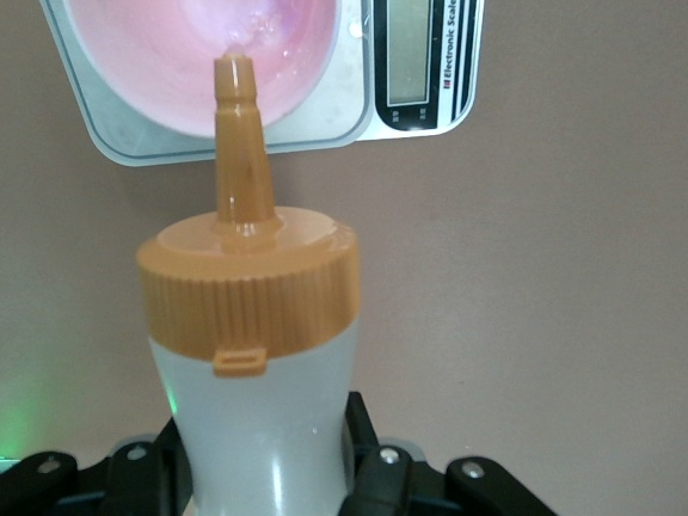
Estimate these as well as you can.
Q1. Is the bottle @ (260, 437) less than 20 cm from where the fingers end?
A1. Yep

